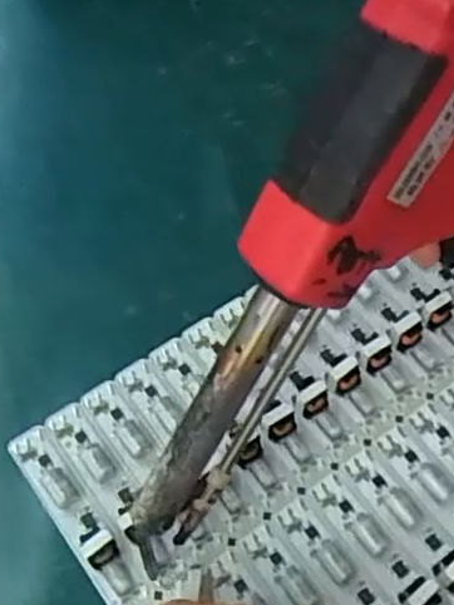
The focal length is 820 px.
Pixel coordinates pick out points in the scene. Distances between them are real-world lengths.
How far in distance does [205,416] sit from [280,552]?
7.3 cm

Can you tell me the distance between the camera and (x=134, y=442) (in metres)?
0.284

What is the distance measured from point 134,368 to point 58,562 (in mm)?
75

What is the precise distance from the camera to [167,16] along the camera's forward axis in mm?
395

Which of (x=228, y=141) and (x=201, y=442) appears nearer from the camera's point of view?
(x=201, y=442)

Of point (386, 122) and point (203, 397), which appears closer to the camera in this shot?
point (386, 122)

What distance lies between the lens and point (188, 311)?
317mm

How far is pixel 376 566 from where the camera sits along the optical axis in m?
0.269

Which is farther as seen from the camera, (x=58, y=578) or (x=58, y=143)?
(x=58, y=143)

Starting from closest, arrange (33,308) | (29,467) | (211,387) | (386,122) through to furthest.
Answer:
(386,122), (211,387), (29,467), (33,308)

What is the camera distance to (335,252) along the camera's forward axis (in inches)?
7.96

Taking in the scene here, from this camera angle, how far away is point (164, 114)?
14.33 inches

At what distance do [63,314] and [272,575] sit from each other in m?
0.126

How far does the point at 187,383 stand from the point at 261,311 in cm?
8.9

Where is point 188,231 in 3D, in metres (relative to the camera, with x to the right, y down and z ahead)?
(-0.015, -0.028, 0.337)

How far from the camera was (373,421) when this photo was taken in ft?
0.967

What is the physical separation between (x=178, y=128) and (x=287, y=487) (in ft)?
0.541

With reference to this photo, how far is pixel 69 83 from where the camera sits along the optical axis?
0.373 m

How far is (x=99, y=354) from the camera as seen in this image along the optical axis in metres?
0.309

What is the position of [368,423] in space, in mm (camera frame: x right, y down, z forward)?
(51, 44, 294)

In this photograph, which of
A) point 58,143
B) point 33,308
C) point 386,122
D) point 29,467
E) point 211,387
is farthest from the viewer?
point 58,143

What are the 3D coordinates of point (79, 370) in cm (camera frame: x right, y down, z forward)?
(-5.5, 2.6, 30.6)

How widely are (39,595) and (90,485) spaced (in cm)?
4.0
